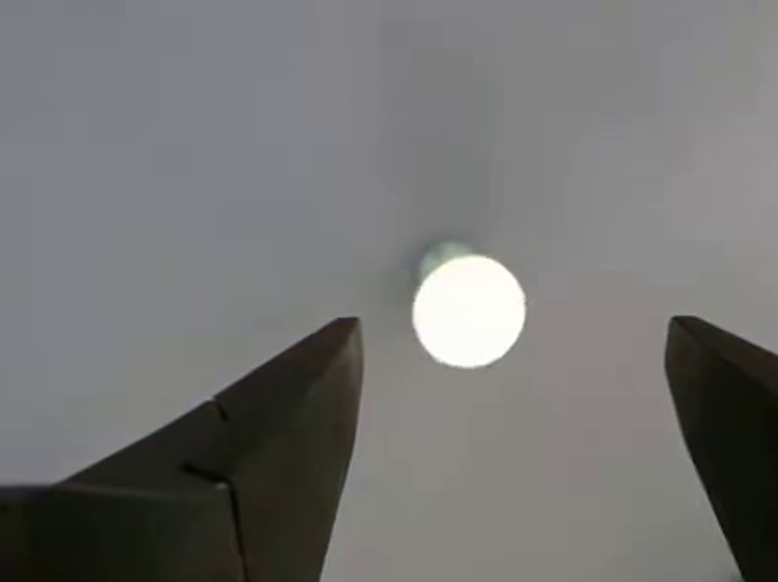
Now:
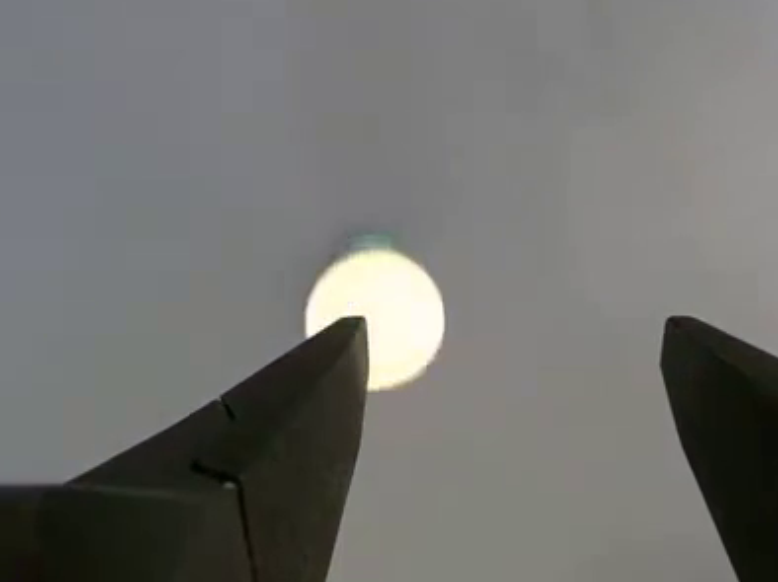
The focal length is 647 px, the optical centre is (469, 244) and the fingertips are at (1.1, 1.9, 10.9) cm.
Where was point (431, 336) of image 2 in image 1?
[508, 334]
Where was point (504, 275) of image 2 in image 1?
[565, 276]
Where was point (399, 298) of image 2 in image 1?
[484, 299]
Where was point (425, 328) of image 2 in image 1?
[503, 327]
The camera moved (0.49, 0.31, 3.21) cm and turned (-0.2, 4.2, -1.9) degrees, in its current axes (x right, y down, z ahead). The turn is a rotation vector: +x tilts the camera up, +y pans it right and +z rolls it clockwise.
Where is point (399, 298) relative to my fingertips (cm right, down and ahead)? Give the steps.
In image 1: (484, 299)
Lens distortion: small
Corrected for the turn = (484, 299) rotated by (0.2, -4.2, 1.9) degrees = (435, 296)
Disparity in x = 435 - 399 = 36 px
Pixels from centre = 435 - 469 = -34 px
Depth = (focal length * move right - pixels from centre * move ahead) / disparity = (647 * 0.49 - (-34) * 3.21) / 36 = (317.03 - (-109.14)) / 36 = 426.17 / 36 = 11.8 cm
Right of the camera = (x - centre x) * depth / focal length = (399 - 469) * 11.8 / 647 = -1.3 cm
Down from the camera = (y - centre y) * depth / focal length = (298 - 244) * 11.8 / 647 = 1.0 cm
Offset = (right, down, depth) - fingertips = (-1.3, 1.0, 11.8) - (1.1, 1.9, 10.9) = (-2.4, -0.9, 0.9) cm
Would the fingertips close on that exact spot? maybe
